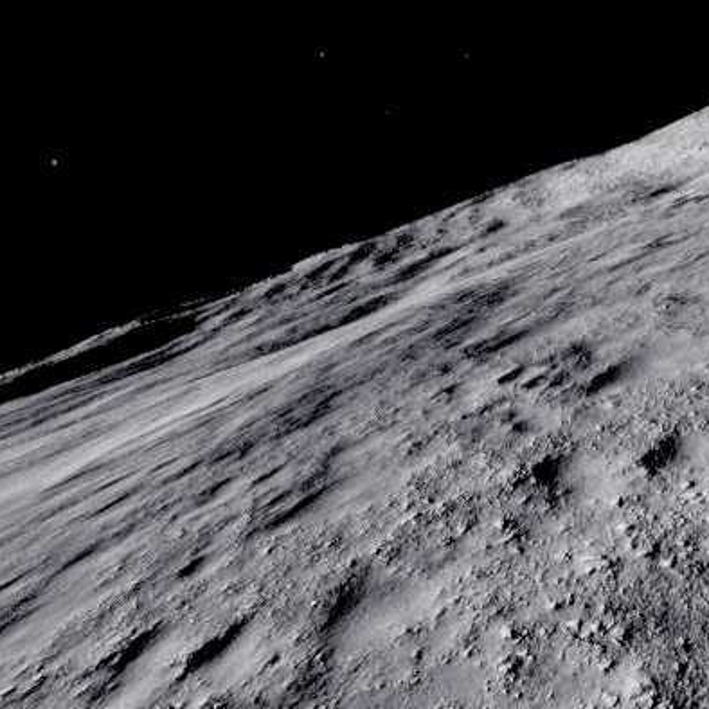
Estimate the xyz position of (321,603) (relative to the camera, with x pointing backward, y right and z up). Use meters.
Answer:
(-5.05, -0.27, -2.04)

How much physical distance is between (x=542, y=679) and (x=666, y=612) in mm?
816

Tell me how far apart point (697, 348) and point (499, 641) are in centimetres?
504

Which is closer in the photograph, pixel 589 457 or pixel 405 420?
pixel 589 457

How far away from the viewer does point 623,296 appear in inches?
445

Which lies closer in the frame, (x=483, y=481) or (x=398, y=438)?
(x=483, y=481)

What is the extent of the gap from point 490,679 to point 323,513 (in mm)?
3505

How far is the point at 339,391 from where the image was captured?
13.2m

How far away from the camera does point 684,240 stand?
15.0 metres

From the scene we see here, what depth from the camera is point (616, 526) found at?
14.4 feet

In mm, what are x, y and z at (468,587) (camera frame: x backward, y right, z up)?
(-4429, 849, -1689)

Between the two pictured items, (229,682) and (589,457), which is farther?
(589,457)

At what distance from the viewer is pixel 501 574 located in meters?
4.41

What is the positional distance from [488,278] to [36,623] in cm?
2337

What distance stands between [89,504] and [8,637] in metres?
5.19

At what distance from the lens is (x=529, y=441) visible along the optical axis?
6427 millimetres

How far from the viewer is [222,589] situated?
6055 mm

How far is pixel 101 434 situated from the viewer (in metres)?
23.0

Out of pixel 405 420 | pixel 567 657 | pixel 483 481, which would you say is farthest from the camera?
pixel 405 420

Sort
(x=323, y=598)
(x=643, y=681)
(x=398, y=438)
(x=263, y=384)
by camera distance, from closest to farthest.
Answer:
(x=643, y=681) → (x=323, y=598) → (x=398, y=438) → (x=263, y=384)

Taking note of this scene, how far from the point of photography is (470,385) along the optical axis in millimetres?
9428

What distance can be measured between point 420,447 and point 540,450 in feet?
6.22

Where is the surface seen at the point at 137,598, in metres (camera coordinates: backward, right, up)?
(-6.71, -2.36, -2.62)
